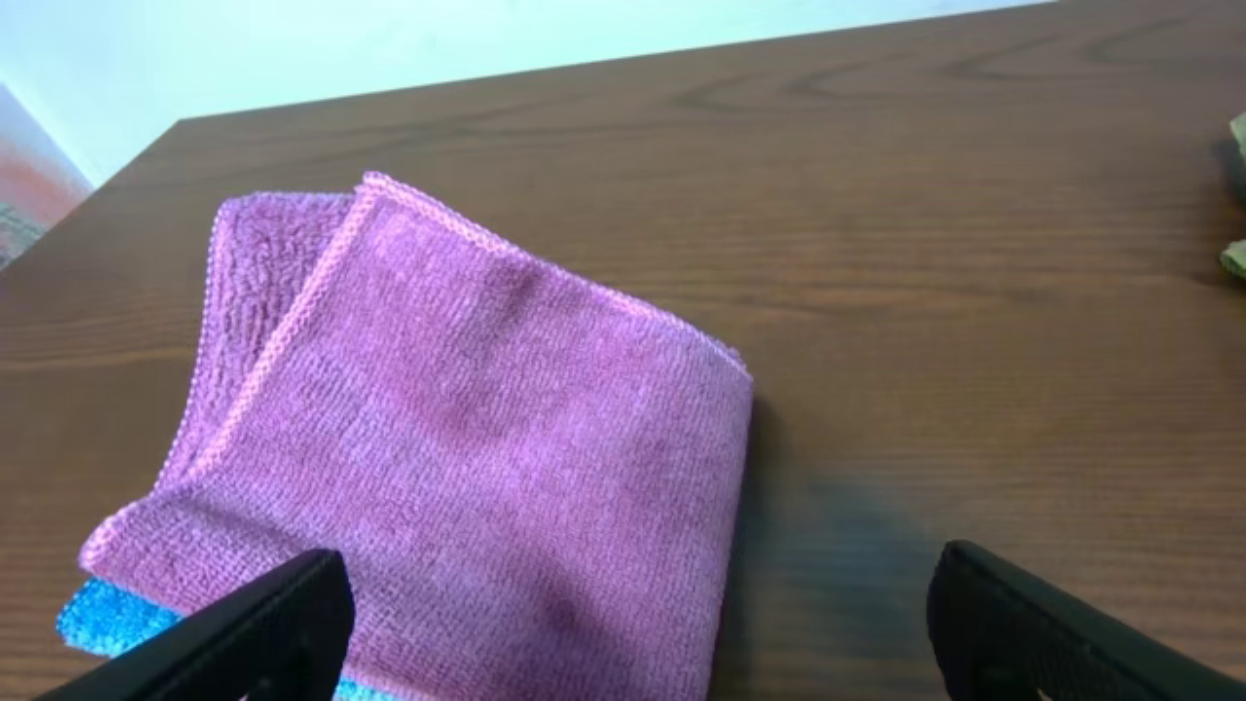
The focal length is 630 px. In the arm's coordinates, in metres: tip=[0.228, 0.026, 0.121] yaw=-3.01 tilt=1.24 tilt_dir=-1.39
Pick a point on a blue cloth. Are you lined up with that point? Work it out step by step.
Blue cloth: at (108, 614)
Going straight down, the gripper lands: below the image
Offset right in the image ≈ -0.150 m
Offset up in the image ≈ 0.026 m
Image right, in the arm's axes = (cos(yaw), sin(yaw)) = (cos(-3.01), sin(-3.01)) = (-0.991, -0.131)
Image up, in the arm's axes = (-sin(yaw), cos(yaw)) = (0.131, -0.991)
Move = offset right × image right + offset up × image up = -0.150 × (-0.991, -0.131) + 0.026 × (0.131, -0.991) = (0.152, -0.006) m
Target = tip + move = (0.228, 0.026) + (0.152, -0.006) = (0.380, 0.020) m
Distance to move = √(0.152² + (-0.006)²) = 0.152 m
Lined up (within 0.02 m)? 0.152 ≥ 0.02, so no
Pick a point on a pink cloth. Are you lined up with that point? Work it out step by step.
Pink cloth: at (487, 429)
Going straight down, the gripper lands: below the image
Offset right in the image ≈ -0.044 m
Offset up in the image ≈ 0.064 m
Image right, in the arm's axes = (cos(yaw), sin(yaw)) = (cos(-3.01), sin(-3.01)) = (-0.991, -0.131)
Image up, in the arm's axes = (-sin(yaw), cos(yaw)) = (0.131, -0.991)
Move = offset right × image right + offset up × image up = -0.044 × (-0.991, -0.131) + 0.064 × (0.131, -0.991) = (0.052, -0.058) m
Target = tip + move = (0.228, 0.026) + (0.052, -0.058) = (0.280, -0.032) m
Distance to move = √(0.052² + (-0.058)²) = 0.078 m
Lined up (within 0.02 m)? 0.078 ≥ 0.02, so no
